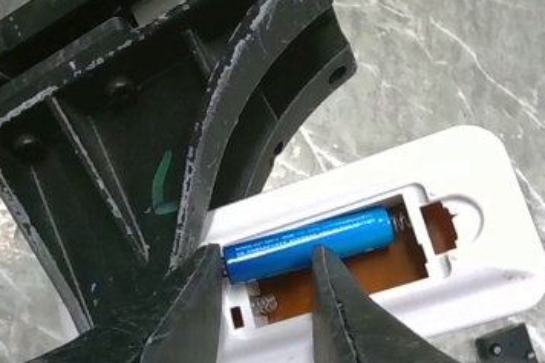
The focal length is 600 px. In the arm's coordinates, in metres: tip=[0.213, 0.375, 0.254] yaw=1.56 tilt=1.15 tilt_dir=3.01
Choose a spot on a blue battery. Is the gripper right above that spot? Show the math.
Blue battery: pixel (360, 232)
Where the gripper would land: (262, 265)
Error right in the picture ≈ 0.023 m
Error up in the picture ≈ 0.008 m
Picture right, in the arm's axes = (cos(yaw), sin(yaw)) = (cos(1.56), sin(1.56)) = (0.011, 1.000)
Picture up, in the arm's axes = (-sin(yaw), cos(yaw)) = (-1.000, 0.011)
Move = error right × picture right + error up × picture up = 0.023 × (0.011, 1.000) + 0.008 × (-1.000, 0.011) = (-0.008, 0.023) m
Goal = tip + move = (0.213, 0.375) + (-0.008, 0.023) = (0.205, 0.398) m
Distance to move = √((-0.008)² + 0.023²) = 0.024 m
Lined up (within 0.02 m)? 0.024 ≥ 0.02, so no
